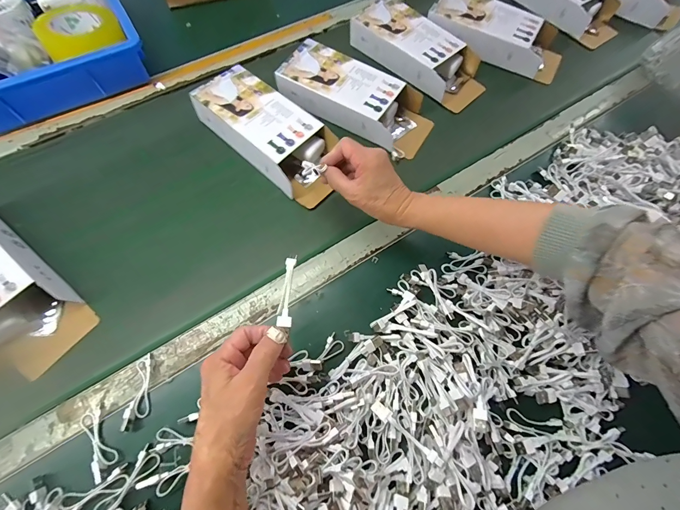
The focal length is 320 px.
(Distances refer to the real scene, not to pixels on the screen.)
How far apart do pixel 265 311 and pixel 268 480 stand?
0.18 meters

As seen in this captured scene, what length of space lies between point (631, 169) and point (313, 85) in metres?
0.47

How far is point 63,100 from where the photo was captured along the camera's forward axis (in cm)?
52.5

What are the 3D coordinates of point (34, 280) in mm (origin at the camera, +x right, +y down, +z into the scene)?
(-358, 30, 377)

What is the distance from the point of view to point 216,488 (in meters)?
0.23

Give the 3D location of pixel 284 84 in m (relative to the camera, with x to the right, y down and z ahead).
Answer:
(-0.090, -0.277, 0.522)

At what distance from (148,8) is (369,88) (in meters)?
0.48

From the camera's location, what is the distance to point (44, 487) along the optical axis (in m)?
0.32

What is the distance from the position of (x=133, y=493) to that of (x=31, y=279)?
267 millimetres

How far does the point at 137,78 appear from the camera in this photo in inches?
21.50

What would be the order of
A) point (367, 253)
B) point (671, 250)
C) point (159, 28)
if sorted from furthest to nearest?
1. point (159, 28)
2. point (367, 253)
3. point (671, 250)

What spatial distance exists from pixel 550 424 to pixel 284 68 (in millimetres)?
615

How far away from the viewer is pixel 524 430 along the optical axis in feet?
1.18

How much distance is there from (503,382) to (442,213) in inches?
8.15

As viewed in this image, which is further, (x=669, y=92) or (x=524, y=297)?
(x=669, y=92)

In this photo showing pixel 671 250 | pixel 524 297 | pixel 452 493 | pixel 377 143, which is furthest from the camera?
pixel 377 143

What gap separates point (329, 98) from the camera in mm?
498

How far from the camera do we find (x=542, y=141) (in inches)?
20.83

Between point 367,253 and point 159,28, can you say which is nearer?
point 367,253

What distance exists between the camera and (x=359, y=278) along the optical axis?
1.394 ft

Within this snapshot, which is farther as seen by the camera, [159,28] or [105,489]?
[159,28]

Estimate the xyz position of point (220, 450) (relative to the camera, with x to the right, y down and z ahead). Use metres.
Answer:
(-0.087, 0.143, 0.234)

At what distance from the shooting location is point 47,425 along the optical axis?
0.35 m
